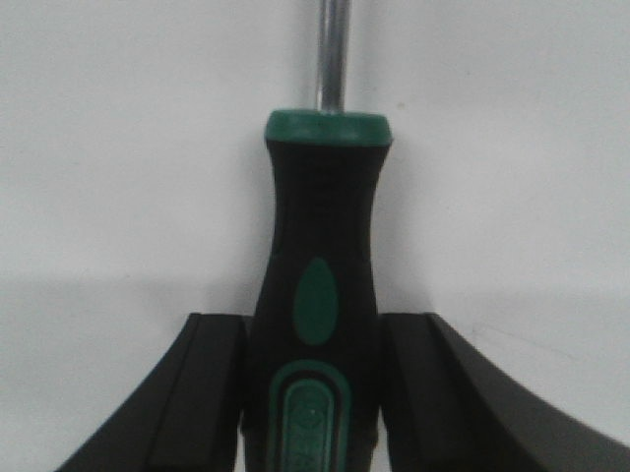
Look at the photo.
pixel [376, 49]/pixel [120, 432] farther from lens	pixel [376, 49]
pixel [556, 94] distance from lens (millimetres)	114
true distance pixel [223, 142] to pixel [120, 432] (millimetres)	66
pixel [245, 36] distance from pixel [294, 395] (millimetres)	78
pixel [223, 142] depth from viewpoint (millimetres)	114
pixel [245, 36] depth from viewpoint (millimetres)	109
sensor-to-pixel [294, 395] distance (millimetres)	96
pixel [254, 50] camera depth (millimetres)	110
